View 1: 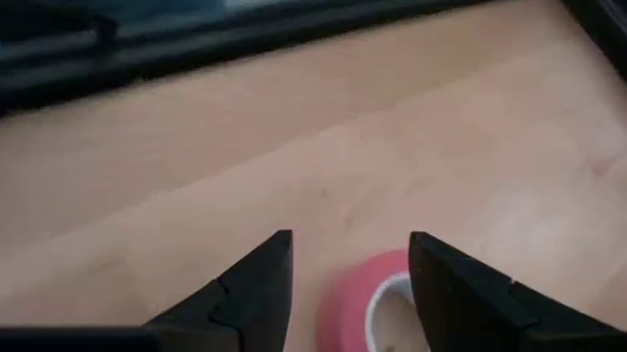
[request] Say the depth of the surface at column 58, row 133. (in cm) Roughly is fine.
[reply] 15
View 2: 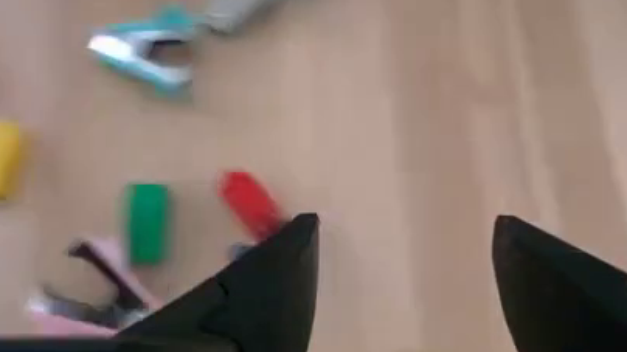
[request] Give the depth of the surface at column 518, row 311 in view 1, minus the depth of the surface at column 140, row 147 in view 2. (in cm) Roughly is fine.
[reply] -21
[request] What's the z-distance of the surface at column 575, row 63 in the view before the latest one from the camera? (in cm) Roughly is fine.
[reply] 29
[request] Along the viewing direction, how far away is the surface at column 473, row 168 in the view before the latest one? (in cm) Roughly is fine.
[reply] 21
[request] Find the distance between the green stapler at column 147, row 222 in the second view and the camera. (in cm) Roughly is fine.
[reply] 25
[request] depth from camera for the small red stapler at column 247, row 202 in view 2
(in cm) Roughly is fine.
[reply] 25
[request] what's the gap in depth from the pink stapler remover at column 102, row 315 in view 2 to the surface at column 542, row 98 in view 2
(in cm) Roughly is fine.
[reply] 6
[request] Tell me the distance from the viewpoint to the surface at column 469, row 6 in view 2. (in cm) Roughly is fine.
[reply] 31
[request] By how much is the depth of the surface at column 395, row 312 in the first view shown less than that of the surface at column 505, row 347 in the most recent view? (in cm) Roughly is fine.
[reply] 11
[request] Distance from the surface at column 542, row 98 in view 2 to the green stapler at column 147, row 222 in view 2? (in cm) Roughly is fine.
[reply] 24
